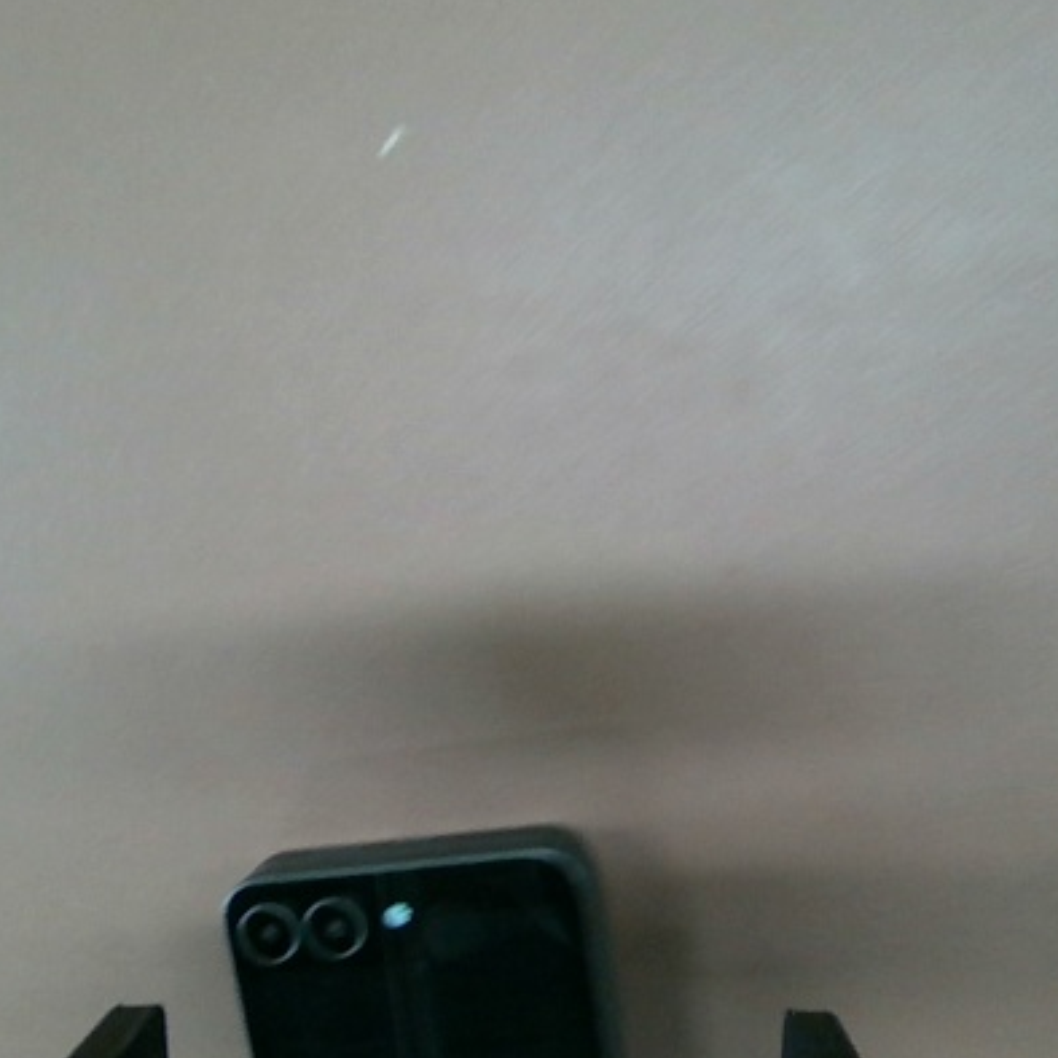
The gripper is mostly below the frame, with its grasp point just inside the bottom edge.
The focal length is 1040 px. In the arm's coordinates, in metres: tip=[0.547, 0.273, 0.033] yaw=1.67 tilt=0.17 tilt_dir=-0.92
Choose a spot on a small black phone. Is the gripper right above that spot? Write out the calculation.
Small black phone: at (422, 978)
Where the gripper would land: (507, 954)
Gap right in the image ≈ -0.016 m
Gap up in the image ≈ -0.005 m
Image right, in the arm's axes = (cos(yaw), sin(yaw)) = (cos(1.67), sin(1.67)) = (-0.099, 0.995)
Image up, in the arm's axes = (-sin(yaw), cos(yaw)) = (-0.995, -0.099)
Move = gap right × image right + gap up × image up = -0.016 × (-0.099, 0.995) + (-0.005) × (-0.995, -0.099) = (0.007, -0.015) m
Goal = tip + move = (0.547, 0.273) + (0.007, -0.015) = (0.554, 0.258) m
Distance to move = √(0.007² + (-0.015)²) = 0.017 m
Lined up (within 0.02 m)? 0.017 < 0.02, so yes
